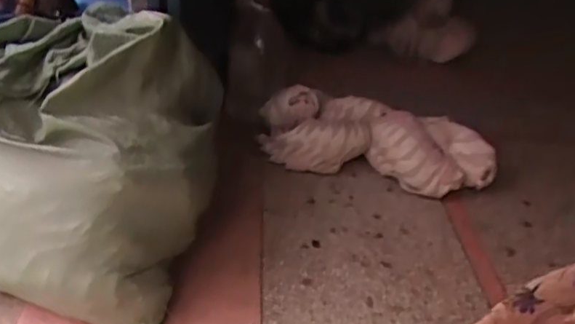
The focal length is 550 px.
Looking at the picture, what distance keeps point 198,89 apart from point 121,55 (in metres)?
0.180

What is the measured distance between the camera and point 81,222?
1.003 metres

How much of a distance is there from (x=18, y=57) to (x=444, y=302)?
1.124m

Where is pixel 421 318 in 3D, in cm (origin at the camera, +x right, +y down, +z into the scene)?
(31.7, 37.0, 130.9)

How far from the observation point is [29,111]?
1.084 metres

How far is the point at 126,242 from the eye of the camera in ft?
3.389

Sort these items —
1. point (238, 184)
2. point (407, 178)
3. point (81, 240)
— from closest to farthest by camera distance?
point (81, 240)
point (238, 184)
point (407, 178)

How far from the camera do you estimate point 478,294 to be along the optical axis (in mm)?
1446

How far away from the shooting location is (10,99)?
109.3cm

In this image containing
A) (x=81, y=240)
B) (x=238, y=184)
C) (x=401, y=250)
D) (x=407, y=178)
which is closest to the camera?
(x=81, y=240)

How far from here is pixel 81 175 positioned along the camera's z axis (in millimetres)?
1028

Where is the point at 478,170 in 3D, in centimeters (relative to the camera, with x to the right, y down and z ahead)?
(59.1, 2.6, 174.4)

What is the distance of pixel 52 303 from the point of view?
3.448 ft

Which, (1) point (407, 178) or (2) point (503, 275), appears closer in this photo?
(2) point (503, 275)

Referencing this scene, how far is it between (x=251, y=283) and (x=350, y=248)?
32.9 centimetres

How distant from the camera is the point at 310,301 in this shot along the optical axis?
1281 millimetres

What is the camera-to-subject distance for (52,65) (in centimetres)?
115.7

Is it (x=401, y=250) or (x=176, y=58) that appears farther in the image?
(x=401, y=250)

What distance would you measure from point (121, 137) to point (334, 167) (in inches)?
36.32

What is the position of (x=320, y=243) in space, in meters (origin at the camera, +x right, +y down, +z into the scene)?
(0.090, 0.222, 1.497)

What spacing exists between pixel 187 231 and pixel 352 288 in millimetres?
429

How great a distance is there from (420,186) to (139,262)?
100.4 cm

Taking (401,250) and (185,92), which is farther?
(401,250)
